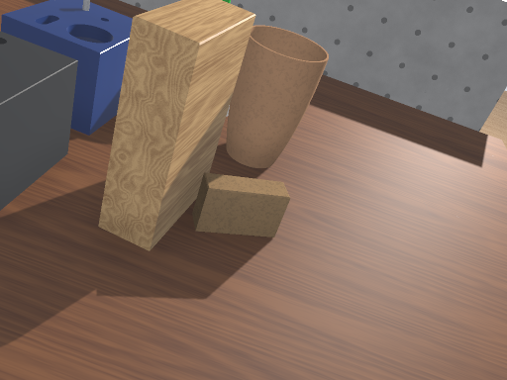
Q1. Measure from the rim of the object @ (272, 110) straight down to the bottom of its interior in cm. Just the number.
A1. 10.3

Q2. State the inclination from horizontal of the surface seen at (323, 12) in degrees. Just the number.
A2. 90

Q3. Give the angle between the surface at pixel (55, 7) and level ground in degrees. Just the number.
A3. 0

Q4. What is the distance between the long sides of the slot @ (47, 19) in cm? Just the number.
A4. 1.0

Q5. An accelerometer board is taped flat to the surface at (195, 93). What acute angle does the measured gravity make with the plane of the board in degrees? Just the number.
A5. 0

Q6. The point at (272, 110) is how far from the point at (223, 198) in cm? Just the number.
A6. 10.0

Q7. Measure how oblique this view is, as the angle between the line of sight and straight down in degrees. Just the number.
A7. 57

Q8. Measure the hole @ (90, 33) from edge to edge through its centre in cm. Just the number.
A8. 3.5

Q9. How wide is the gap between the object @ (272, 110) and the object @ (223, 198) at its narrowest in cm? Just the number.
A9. 6.5

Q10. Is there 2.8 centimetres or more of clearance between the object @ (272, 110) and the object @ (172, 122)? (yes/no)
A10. yes

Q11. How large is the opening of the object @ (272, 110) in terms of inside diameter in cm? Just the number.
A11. 6.5

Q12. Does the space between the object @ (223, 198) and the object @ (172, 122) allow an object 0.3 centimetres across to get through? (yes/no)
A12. yes

